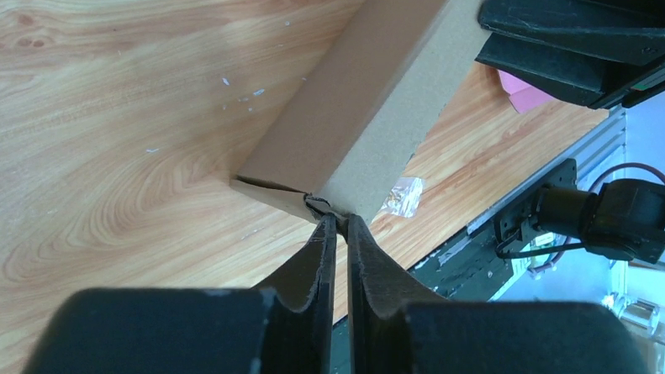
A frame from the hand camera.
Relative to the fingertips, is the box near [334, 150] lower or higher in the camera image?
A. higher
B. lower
A.
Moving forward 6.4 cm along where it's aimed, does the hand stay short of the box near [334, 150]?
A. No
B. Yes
A.
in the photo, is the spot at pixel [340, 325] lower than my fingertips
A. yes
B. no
A.
